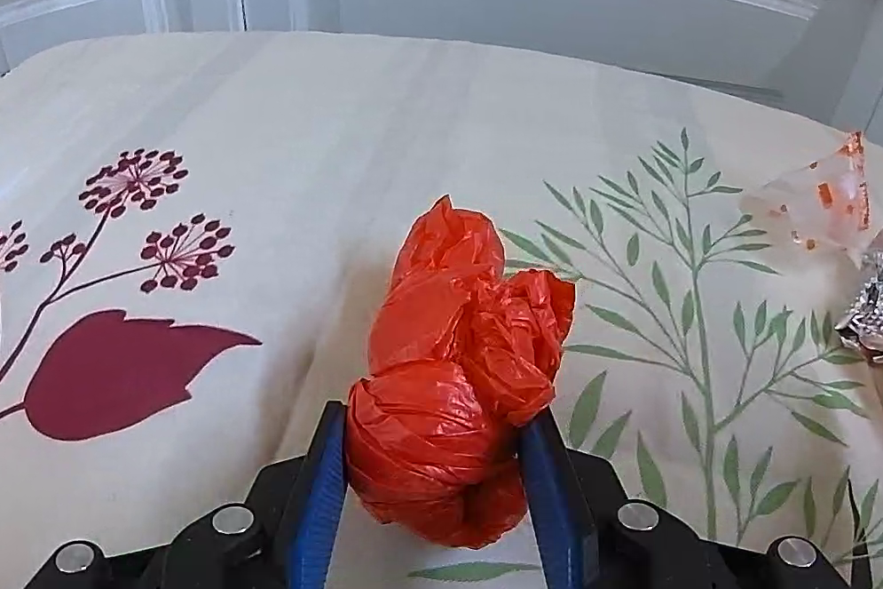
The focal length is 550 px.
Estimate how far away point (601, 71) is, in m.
0.33
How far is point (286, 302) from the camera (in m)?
0.18
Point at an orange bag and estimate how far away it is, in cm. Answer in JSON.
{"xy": [462, 347], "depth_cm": 11.2}
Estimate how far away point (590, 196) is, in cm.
22.8
